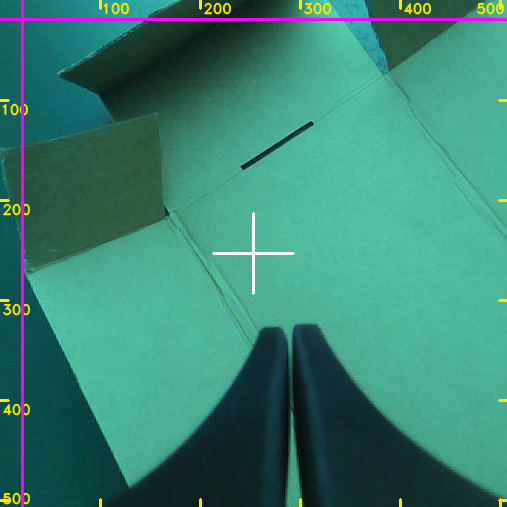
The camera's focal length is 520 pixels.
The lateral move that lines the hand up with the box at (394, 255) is 7.2 centimeters to the right.
